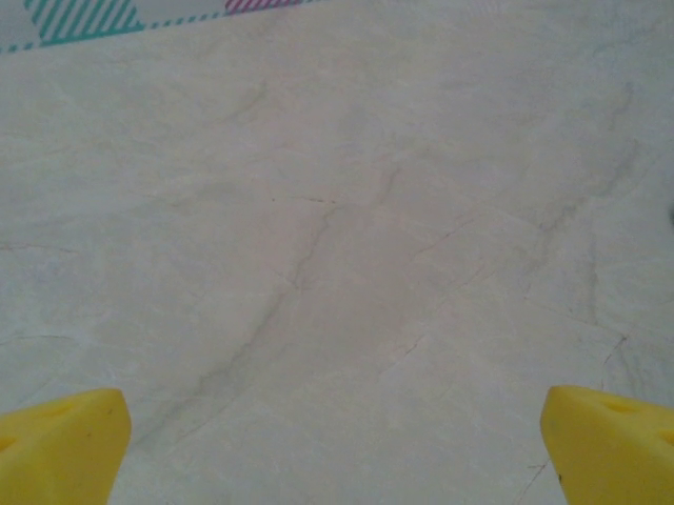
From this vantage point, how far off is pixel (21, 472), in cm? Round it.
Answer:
6 centimetres.
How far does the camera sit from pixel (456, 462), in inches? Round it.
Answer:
8 inches.
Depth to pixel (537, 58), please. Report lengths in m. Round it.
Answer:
0.41 metres.
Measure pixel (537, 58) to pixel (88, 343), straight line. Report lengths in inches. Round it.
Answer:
18 inches.
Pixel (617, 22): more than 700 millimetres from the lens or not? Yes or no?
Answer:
No.
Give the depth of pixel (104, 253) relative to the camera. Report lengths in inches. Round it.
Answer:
9 inches.
